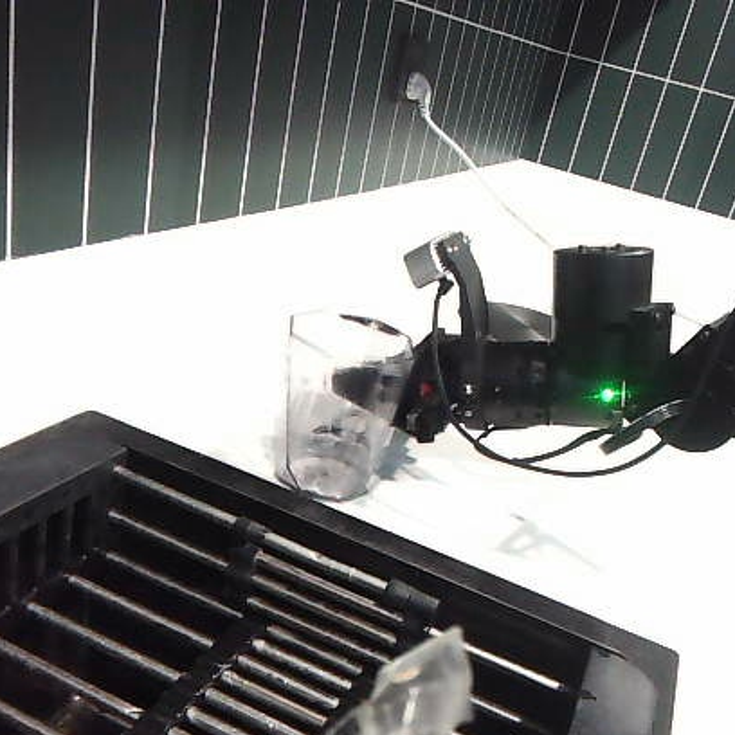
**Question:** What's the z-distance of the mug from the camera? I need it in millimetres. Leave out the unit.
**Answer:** 485

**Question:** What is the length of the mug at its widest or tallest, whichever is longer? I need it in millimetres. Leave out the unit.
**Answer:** 121

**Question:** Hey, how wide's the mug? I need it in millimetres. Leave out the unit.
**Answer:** 66

